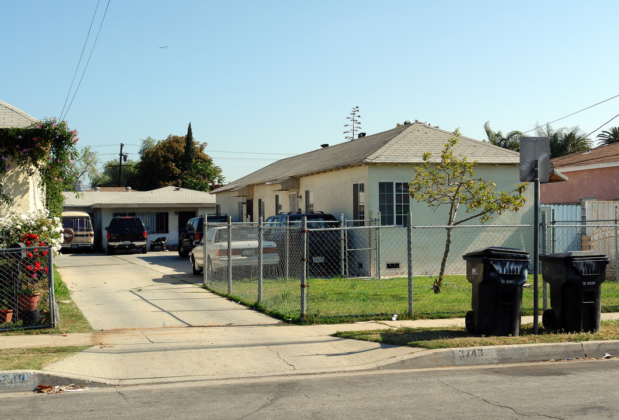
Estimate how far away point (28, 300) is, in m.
9.445
